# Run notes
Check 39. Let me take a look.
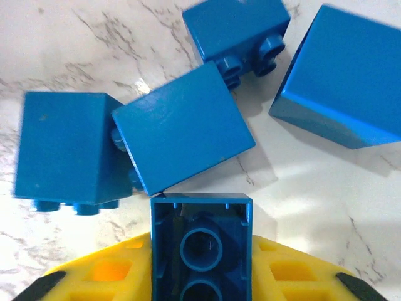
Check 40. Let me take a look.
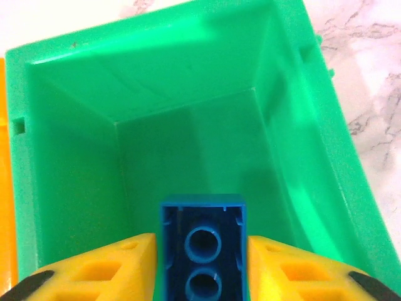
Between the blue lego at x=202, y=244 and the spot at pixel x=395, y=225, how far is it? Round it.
approximately 12 cm

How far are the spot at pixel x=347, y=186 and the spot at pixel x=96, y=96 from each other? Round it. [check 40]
approximately 12 cm

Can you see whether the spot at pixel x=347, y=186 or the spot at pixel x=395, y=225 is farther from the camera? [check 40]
the spot at pixel x=395, y=225

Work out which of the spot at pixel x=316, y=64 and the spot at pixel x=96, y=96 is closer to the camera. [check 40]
the spot at pixel x=316, y=64

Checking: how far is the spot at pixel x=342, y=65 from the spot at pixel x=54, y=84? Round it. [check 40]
approximately 17 cm

